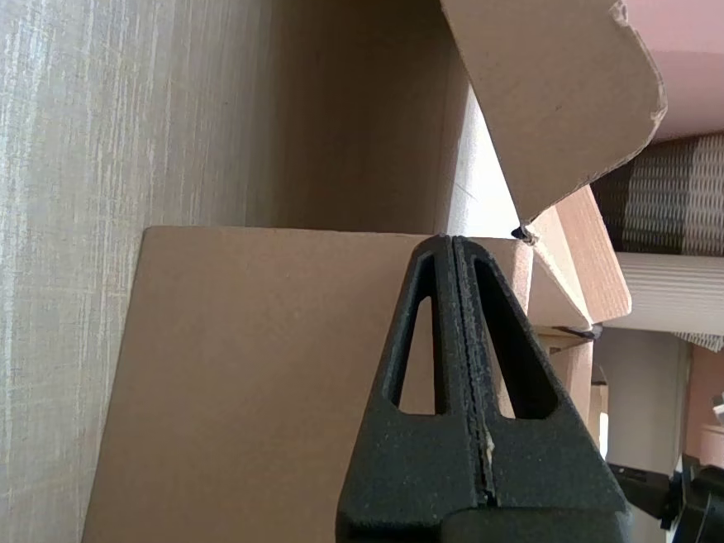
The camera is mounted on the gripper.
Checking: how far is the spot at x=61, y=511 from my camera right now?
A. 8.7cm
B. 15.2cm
B
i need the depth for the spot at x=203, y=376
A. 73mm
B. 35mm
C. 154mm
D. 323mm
C
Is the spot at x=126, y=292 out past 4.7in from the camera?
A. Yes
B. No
A
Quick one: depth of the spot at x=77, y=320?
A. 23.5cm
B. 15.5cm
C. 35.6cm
B
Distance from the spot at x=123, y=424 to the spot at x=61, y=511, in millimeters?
27mm
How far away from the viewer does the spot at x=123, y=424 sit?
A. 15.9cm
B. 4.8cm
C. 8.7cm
A
